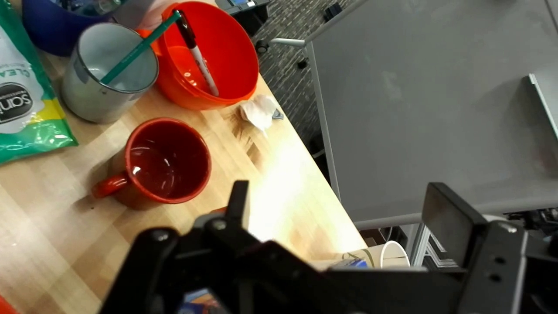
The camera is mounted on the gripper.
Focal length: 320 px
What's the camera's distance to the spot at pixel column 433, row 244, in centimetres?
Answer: Approximately 289.5 cm.
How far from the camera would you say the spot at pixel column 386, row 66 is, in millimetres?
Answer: Approximately 1626 mm.
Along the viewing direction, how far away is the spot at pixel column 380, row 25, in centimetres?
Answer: Approximately 165.9 cm.
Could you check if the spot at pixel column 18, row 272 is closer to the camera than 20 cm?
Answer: No.
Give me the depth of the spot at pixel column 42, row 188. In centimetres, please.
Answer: Approximately 31.8 cm.
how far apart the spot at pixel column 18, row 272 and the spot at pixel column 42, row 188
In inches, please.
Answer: Approximately 3.1 in.
